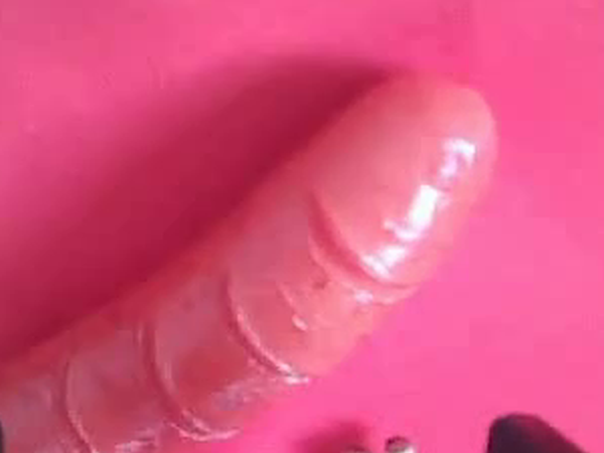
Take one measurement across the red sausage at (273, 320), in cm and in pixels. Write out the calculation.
True span ~ 2.5 cm
Endpoints: (209, 236), (315, 375)
Span in pixels = sqrt((315 - 209)**2 + (375 - 236)**2) = 175 px
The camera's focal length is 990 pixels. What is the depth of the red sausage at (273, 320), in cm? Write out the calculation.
Distance = focal length * true span / span in pixels = 990 * 2.5 / 175 = 14.1 cm
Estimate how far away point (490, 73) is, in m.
0.152
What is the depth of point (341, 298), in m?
0.139
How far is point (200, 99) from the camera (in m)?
0.154
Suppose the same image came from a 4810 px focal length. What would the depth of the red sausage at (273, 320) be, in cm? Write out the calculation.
Distance = focal length * true span / span in pixels = 4810 * 2.5 / 175 = 68.7 cm
